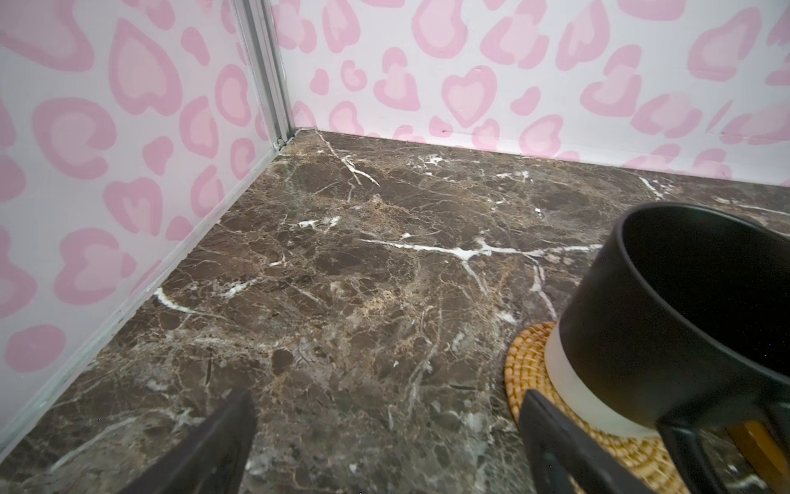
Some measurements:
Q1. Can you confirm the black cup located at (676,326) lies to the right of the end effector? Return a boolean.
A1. true

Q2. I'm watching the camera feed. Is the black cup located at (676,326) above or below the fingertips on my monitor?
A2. above

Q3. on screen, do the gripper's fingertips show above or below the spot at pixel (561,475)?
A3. above

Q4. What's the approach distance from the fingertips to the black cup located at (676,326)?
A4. ~14 millimeters

